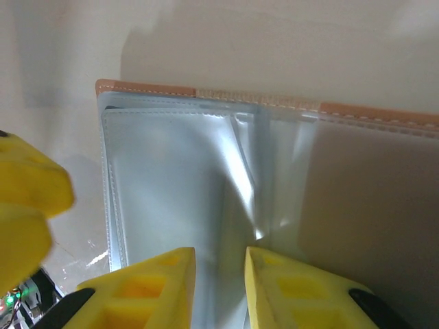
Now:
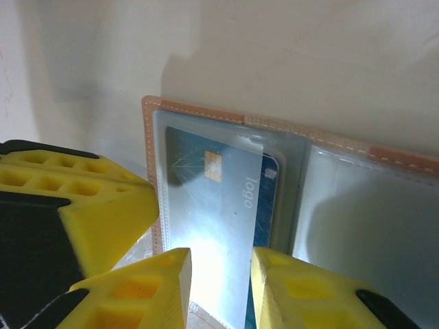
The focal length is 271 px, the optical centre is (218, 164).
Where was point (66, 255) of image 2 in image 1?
moved
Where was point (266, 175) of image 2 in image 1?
moved
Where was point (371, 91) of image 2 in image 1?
[354, 51]
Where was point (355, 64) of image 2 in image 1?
[337, 22]
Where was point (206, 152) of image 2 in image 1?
moved
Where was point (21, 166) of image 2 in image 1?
out of view
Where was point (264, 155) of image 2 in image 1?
moved
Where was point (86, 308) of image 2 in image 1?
on the gripper
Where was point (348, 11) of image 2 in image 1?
out of view
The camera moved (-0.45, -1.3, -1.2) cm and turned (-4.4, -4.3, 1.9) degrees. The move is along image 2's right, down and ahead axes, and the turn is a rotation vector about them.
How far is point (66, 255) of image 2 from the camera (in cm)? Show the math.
Same point in image 1: it moved, so can't triangulate
Depth by eye ≈ 9.4 cm
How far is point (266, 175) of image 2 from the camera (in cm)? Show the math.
Same point in image 1: it moved, so can't triangulate
Depth by eye ≈ 9.0 cm
